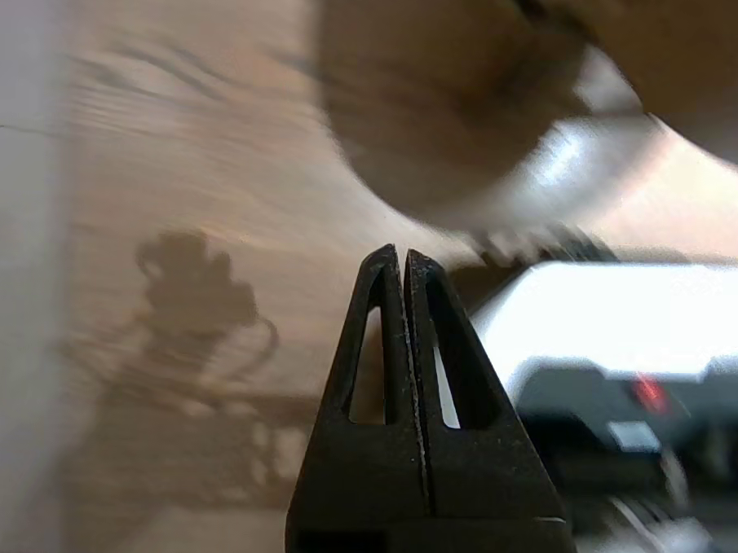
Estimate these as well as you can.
### depth of the spot at (x=681, y=185)
1. 120.9 centimeters
2. 77.2 centimeters
2.

### How much further from the lens than the spot at (x=630, y=321) is the wooden floor at pixel (x=187, y=186)?
1. 9.3 centimeters
2. 13.4 centimeters
3. 19.1 centimeters
3.

### From this vantage point, how far off is the spot at (x=354, y=191)?
1. 17.2 centimeters
2. 75.2 centimeters
3. 28.1 centimeters
4. 46.0 centimeters
2.

### I'm wondering how far the wooden floor at pixel (x=187, y=186) is from the spot at (x=681, y=185).
1. 145.4 centimeters
2. 70.0 centimeters
2.

### What is the true 3D distance from the spot at (x=183, y=185) to the spot at (x=160, y=88)?
1. 21.8 centimeters
2. 37.0 centimeters
3. 12.8 centimeters
3.

### Distance from the spot at (x=380, y=29) to the spot at (x=439, y=91)?
1. 19.0 centimeters
2. 11.3 centimeters
2.

### Camera distance of the spot at (x=380, y=29)?
1. 71.6 centimeters
2. 125.6 centimeters
1.

### Depth of the spot at (x=183, y=185) from the viewer?
1. 41.3 centimeters
2. 73.0 centimeters
2.

